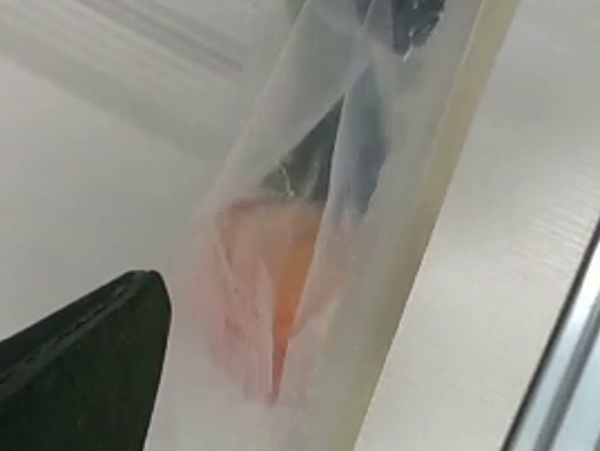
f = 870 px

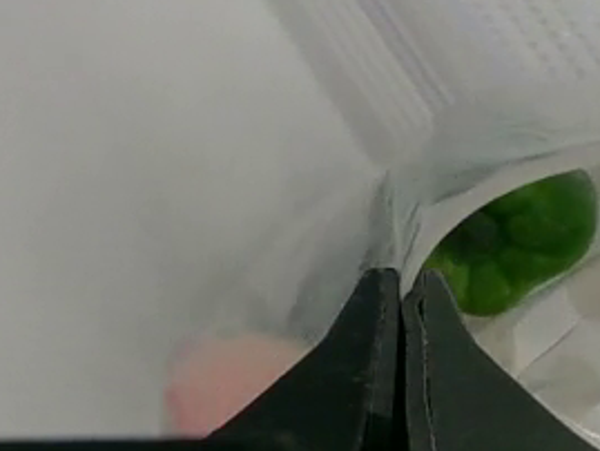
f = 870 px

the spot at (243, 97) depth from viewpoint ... 49.0 centimetres
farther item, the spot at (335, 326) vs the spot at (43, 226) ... the spot at (43, 226)
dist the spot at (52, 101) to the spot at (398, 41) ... 19.6 centimetres
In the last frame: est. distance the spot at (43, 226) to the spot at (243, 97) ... 12.6 centimetres
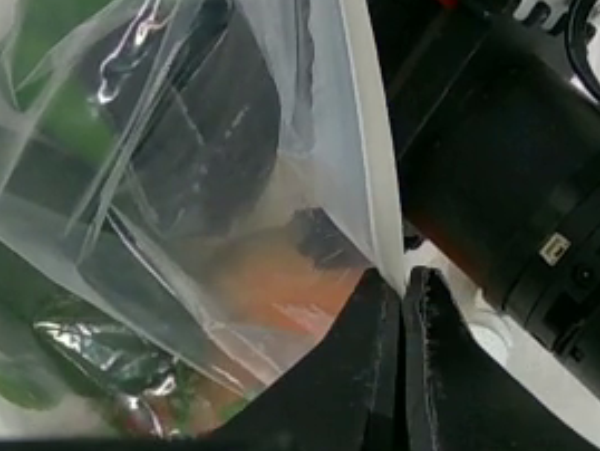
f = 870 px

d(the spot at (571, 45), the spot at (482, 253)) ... 5.7 centimetres
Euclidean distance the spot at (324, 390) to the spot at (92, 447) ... 5.9 centimetres
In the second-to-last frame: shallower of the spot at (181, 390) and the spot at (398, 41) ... the spot at (181, 390)
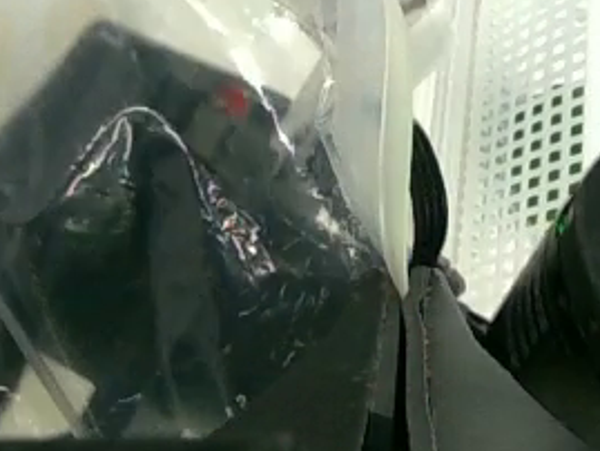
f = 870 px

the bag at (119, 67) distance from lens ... 15.4 centimetres
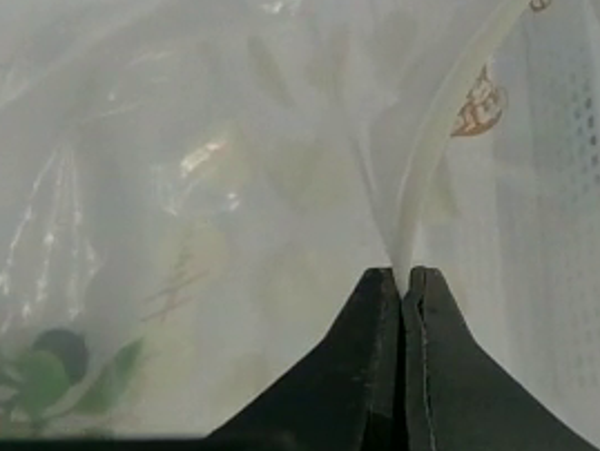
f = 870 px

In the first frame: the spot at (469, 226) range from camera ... 47.1 centimetres
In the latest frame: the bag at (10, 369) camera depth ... 35.8 centimetres
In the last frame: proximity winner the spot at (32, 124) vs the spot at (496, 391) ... the spot at (496, 391)
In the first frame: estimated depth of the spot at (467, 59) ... 14.0 centimetres
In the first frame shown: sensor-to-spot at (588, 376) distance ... 45.2 centimetres
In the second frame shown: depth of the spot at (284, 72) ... 49.6 centimetres
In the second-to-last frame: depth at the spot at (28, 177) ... 16.0 centimetres
